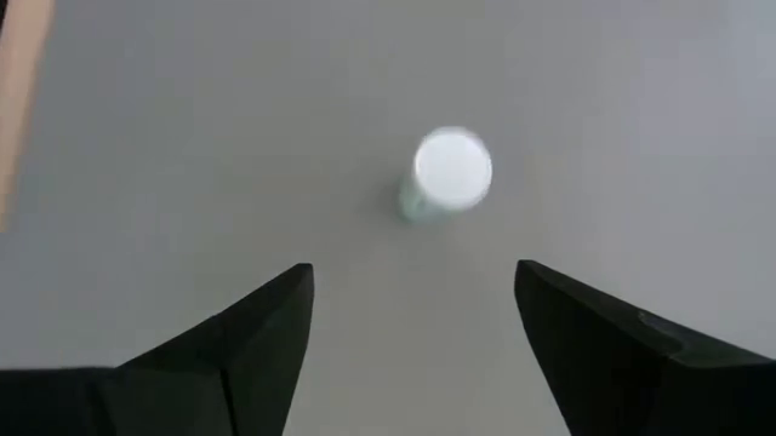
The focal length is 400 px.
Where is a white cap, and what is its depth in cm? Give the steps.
Location: (451, 167)
Edges: (452, 127), (452, 210)
Size in the image = 210 - 127 = 83 px
Real size ≈ 2.6 cm
Depth = focal length × real size / size in the image = 400 × 2.6 / 83 = 12.5 cm
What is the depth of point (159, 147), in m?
0.169
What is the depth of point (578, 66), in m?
0.198
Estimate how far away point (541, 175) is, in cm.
18.8
